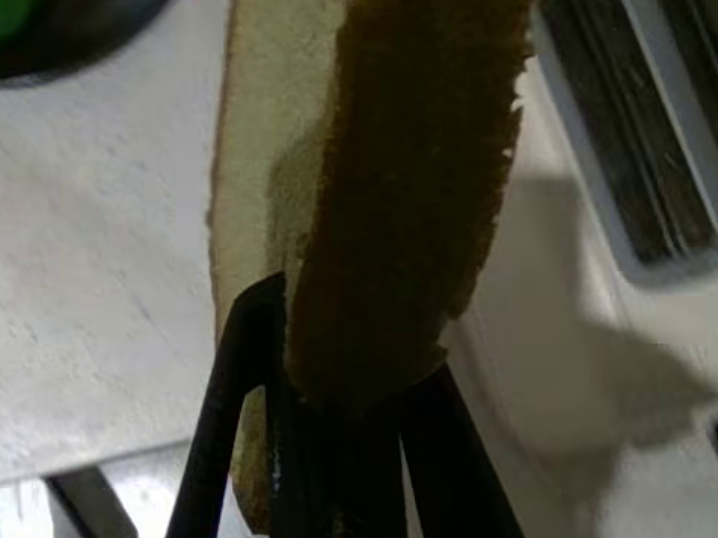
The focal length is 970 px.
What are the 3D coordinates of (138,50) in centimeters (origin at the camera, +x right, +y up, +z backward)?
(-11.7, 11.4, -50.9)

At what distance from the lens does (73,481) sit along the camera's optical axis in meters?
0.47

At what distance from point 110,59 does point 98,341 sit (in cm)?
14.8

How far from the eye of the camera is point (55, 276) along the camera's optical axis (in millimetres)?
483

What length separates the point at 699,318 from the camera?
359 millimetres

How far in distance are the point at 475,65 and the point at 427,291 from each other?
19 mm

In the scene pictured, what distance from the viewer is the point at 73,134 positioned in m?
0.50

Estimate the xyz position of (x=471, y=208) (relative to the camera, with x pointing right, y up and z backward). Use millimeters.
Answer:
(8, 4, -78)

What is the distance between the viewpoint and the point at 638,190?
0.36m

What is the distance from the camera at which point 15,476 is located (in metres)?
0.46

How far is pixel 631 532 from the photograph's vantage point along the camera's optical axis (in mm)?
505

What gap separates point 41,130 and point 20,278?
0.08m

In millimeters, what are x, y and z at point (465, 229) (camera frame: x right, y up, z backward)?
(8, 3, -80)

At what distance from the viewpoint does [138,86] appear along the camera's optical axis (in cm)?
50.6

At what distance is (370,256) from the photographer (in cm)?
7.9
